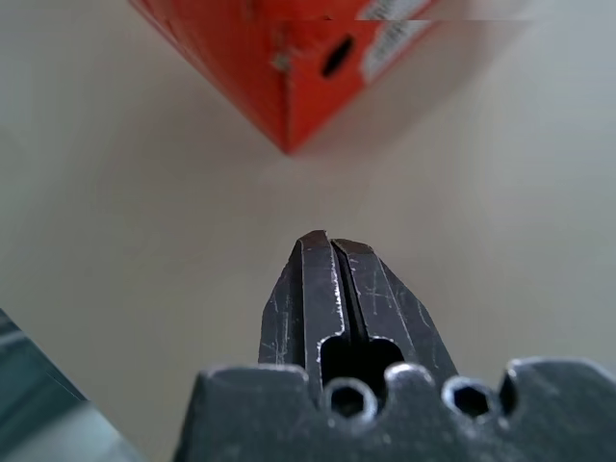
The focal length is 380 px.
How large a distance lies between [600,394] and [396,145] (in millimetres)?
93

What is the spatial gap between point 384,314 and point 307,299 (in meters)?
0.014

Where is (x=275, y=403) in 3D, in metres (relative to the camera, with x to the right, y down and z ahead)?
(-0.004, 0.028, 0.062)

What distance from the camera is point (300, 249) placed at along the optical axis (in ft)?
0.266

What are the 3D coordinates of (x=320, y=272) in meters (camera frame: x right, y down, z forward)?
(0.003, 0.008, 0.073)

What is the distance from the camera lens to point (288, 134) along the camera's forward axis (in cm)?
12.0

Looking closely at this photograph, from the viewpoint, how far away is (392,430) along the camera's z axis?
57mm

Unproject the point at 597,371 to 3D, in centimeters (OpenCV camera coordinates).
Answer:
(4.8, 2.3, 6.1)

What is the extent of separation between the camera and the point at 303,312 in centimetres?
6.7

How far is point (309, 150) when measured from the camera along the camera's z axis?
0.129 m

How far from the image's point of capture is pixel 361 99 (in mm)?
133

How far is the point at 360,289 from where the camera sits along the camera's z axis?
0.233ft

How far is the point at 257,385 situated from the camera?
6.4 centimetres

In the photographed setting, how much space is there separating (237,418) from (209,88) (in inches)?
4.70

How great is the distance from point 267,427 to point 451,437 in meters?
0.027

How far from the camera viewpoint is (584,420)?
5.4 centimetres

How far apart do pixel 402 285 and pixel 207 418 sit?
4.2cm
